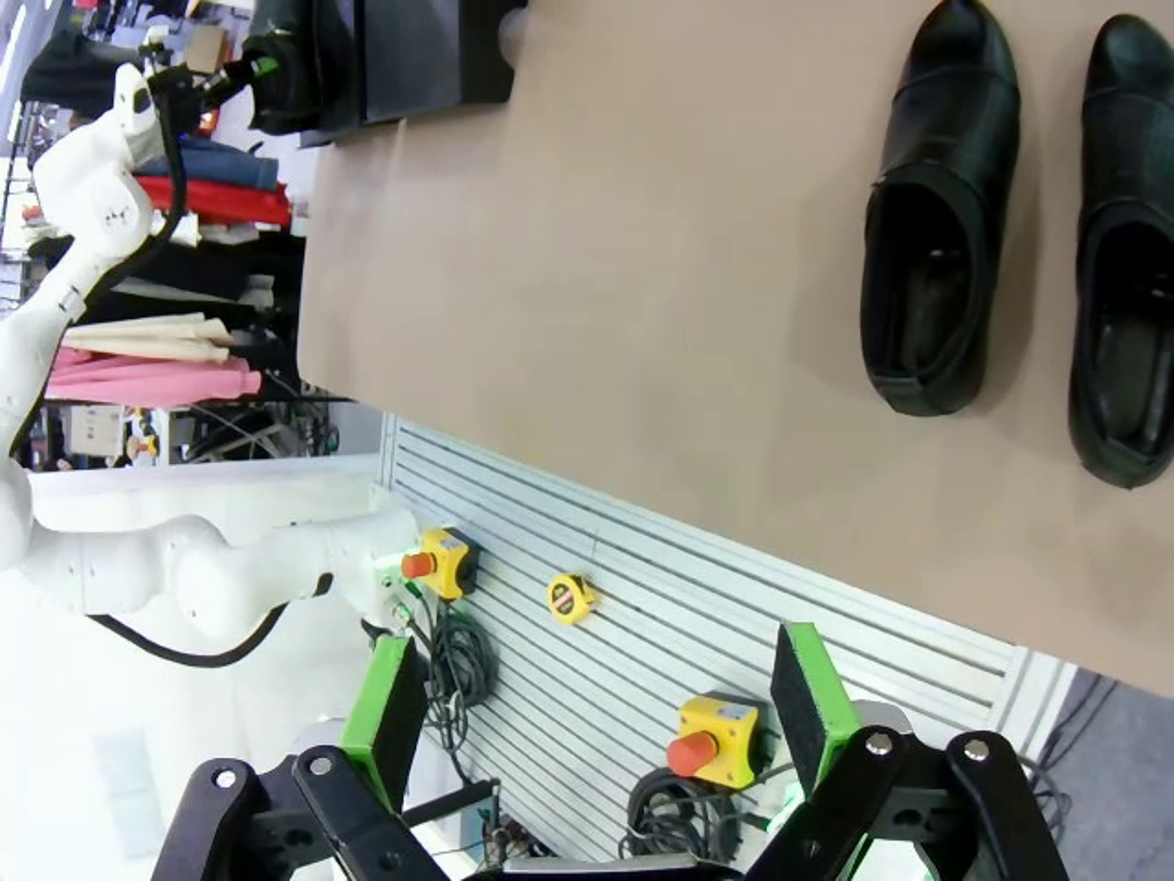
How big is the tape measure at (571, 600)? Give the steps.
Real size: about 6.2 cm
Endpoints: (555, 576), (583, 618)
Apparent size = sqrt((583 - 555)^2 + (618 - 576)^2) = 50 px
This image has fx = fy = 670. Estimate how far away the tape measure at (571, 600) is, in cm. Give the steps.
Distance = focal length * real size / apparent size = 670 * 6.2 / 50 = 83.1 cm
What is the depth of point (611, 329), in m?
0.567
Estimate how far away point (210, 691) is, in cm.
186.7
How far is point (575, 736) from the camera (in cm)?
84.0
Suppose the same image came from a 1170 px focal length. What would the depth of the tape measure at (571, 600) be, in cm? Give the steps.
Distance = focal length * real size / apparent size = 1170 * 6.2 / 50 = 145.1 cm
